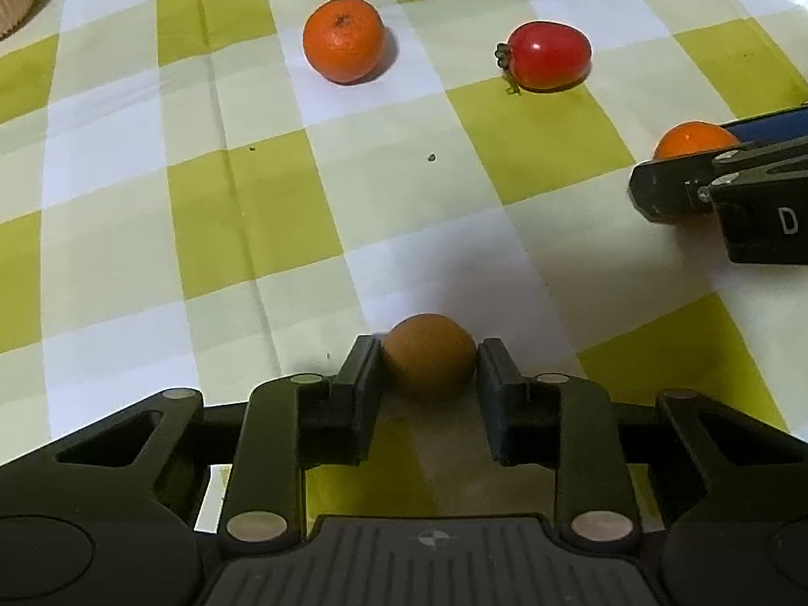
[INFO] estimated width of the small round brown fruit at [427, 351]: 0.9 inches
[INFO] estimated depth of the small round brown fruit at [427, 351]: 5.8 inches
